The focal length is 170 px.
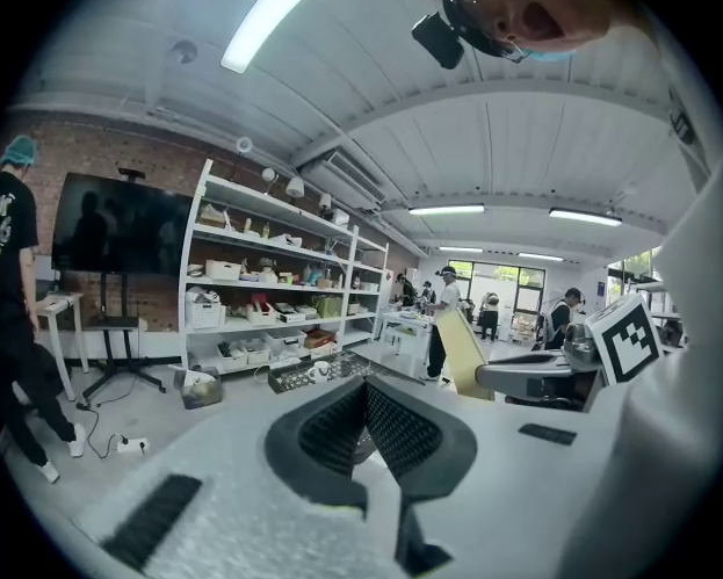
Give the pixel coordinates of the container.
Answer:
[461,349]

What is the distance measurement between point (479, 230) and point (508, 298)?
315.5 centimetres

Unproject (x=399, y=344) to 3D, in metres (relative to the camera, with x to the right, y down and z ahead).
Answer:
(0.695, 0.994, 3.056)

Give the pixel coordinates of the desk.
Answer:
[243,432]

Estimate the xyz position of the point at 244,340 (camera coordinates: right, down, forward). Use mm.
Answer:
(-1384, 600, 1804)

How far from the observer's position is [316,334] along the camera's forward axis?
104.32 inches

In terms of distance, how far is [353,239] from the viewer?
264.8 cm

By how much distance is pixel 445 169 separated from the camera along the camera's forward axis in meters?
2.140

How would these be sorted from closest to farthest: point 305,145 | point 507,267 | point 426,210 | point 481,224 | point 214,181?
1. point 214,181
2. point 305,145
3. point 426,210
4. point 481,224
5. point 507,267

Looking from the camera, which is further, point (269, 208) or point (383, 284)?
point (383, 284)

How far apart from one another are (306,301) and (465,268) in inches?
232.59

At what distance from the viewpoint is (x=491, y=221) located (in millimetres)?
3283

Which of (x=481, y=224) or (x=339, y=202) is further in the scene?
(x=481, y=224)

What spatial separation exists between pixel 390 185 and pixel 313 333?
114.60 inches

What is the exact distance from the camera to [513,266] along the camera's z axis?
5.134 m

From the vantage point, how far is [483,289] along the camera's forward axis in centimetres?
572.0

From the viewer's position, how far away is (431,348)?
220.8 centimetres

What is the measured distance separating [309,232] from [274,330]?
1614 millimetres

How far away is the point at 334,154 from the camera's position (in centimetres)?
190.7
